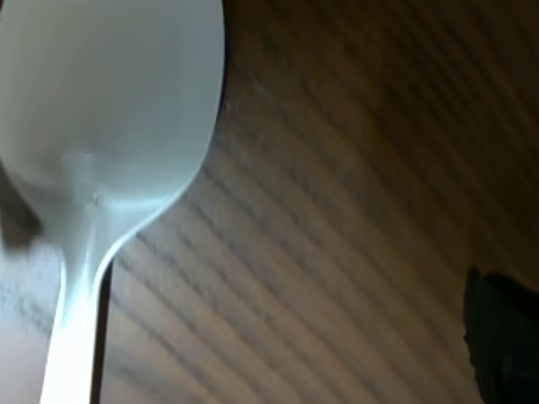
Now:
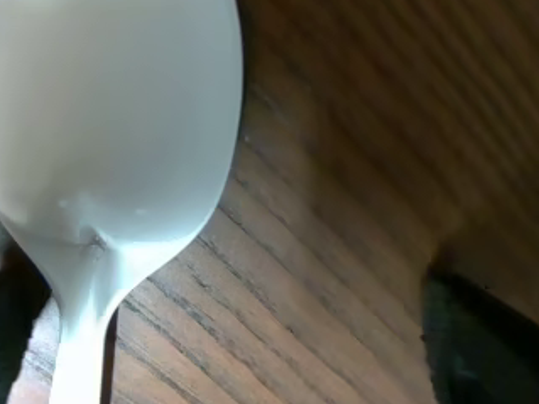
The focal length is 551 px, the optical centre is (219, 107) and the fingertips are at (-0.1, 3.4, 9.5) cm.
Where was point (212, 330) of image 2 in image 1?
[197, 289]
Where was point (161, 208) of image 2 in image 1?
[149, 168]
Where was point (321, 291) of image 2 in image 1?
[297, 252]
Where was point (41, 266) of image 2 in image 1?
[44, 220]
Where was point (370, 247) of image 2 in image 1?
[341, 210]
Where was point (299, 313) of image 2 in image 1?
[277, 272]
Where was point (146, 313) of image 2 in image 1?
[137, 269]
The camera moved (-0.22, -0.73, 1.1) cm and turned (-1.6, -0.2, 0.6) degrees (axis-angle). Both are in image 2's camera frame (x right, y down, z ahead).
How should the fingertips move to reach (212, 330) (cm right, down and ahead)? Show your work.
In image 1: (197, 289)
Lens distortion: small
With the camera's turn undone = (197, 289) rotated by (1.6, 0.2, -0.6) degrees = (201, 272)
Shift in y = 272 - 330 = -58 px
Pixels from centre = 272 - 107 = 165 px
Depth = (focal length * move down - pixels from centre * move ahead) / shift = (551 * (-0.73) - 165 * 1.1) / (-58) = (-402.23 - 181.5) / (-58) = -583.73 / (-58) = 10.1 cm
Right of the camera = (x - centre x) * depth / focal length = (212 - 219) * 10.1 / 551 = -0.1 cm
Down from the camera = (y - centre y) * depth / focal length = (330 - 107) * 10.1 / 551 = 4.1 cm
From the fingertips = (right, down, depth) - fingertips = (-0.1, 4.1, 10.1) - (-0.1, 3.4, 9.5) = (0.0, 0.7, 0.6) cm
Between the fingers? yes
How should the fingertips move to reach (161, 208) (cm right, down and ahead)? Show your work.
In image 1: (149, 168)
Lens distortion: small
With the camera's turn undone = (149, 168) rotated by (1.6, 0.2, -0.6) degrees = (152, 153)
Shift in y = 153 - 208 = -55 px
Pixels from centre = 153 - 107 = 46 px
Depth = (focal length * move down - pixels from centre * move ahead) / shift = (551 * (-0.73) - 46 * 1.1) / (-55) = (-402.23 - 50.6) / (-55) = -452.83 / (-55) = 8.2 cm
Right of the camera = (x - centre x) * depth / focal length = (161 - 219) * 8.2 / 551 = -0.9 cm
Down from the camera = (y - centre y) * depth / focal length = (208 - 107) * 8.2 / 551 = 1.5 cm
From the fingertips = (right, down, depth) - fingertips = (-0.9, 1.5, 8.2) - (-0.1, 3.4, 9.5) = (-0.8, -1.9, -1.3) cm
Between the fingers? no
